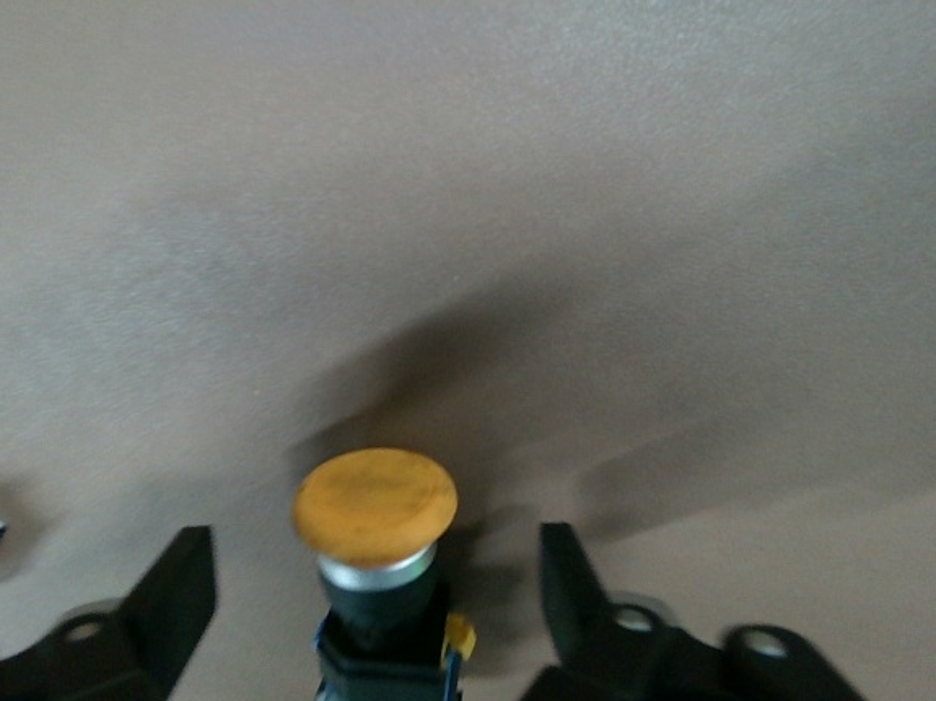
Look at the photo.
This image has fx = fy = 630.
The orange-yellow cap at [370, 506] is roughly 3.7 cm across.
